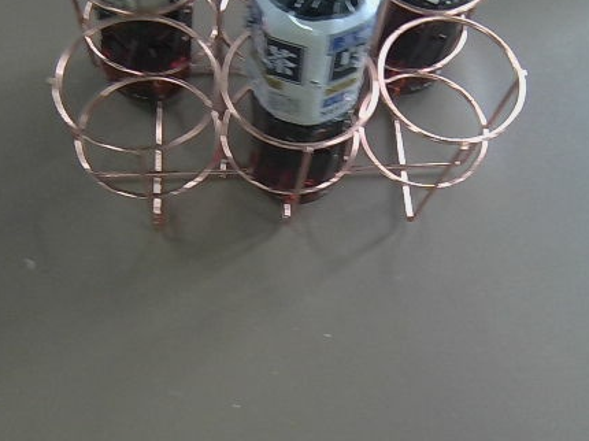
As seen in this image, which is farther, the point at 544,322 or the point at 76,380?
the point at 544,322

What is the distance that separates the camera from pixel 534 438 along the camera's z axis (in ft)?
1.346

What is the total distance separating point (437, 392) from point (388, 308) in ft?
0.211

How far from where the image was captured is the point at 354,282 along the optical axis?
439mm

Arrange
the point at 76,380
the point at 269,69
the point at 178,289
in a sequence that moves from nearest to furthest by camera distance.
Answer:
the point at 269,69 → the point at 76,380 → the point at 178,289

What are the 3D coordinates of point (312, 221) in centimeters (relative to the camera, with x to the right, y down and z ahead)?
(1.3, 0.1, 45.4)

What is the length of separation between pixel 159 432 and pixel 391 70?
296mm

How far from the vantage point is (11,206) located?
0.436 m

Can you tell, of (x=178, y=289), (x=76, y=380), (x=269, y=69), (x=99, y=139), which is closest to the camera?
(x=269, y=69)

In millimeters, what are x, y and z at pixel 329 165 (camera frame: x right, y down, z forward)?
(22, -35, 411)

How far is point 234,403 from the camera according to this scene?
40.0 cm

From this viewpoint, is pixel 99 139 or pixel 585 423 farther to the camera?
pixel 99 139

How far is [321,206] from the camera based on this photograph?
0.460 m

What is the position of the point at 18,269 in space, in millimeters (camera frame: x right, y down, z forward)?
(-180, 32, 420)

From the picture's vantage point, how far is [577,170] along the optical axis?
19.42 inches

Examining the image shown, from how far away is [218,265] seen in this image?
434 millimetres

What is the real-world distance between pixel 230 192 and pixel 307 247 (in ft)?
0.221

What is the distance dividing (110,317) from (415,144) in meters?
0.254

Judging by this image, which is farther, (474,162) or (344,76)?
(474,162)

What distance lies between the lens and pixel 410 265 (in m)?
0.449

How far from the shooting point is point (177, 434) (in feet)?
1.278

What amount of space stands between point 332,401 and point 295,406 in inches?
0.95

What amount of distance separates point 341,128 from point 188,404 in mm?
196
